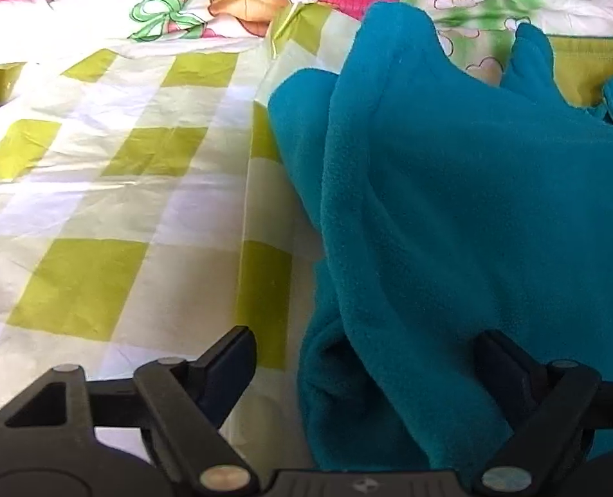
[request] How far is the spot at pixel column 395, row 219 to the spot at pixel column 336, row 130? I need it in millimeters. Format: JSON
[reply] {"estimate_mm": 39}
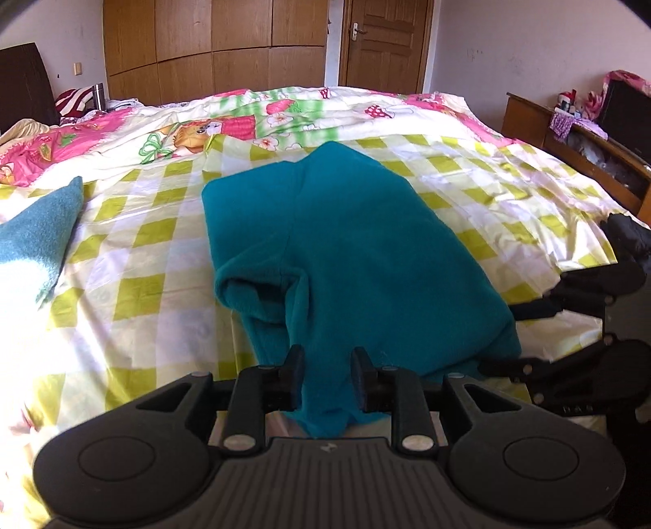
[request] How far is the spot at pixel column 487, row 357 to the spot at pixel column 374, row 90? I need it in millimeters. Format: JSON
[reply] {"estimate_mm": 3123}
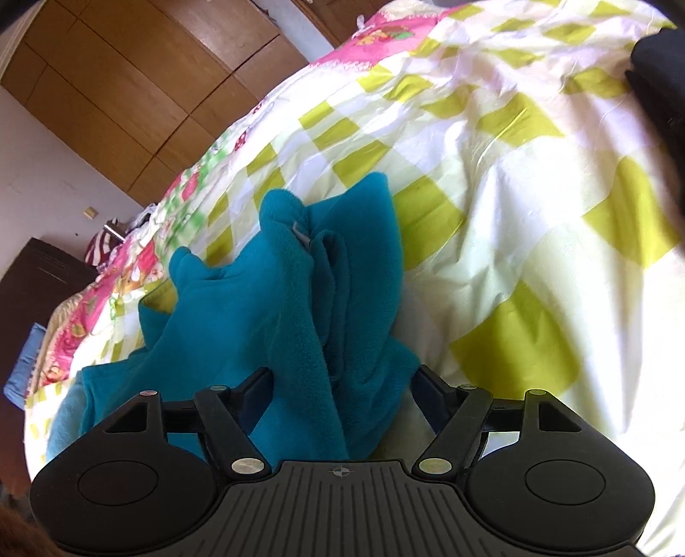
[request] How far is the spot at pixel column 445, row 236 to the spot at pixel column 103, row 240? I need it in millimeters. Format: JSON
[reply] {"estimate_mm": 1917}
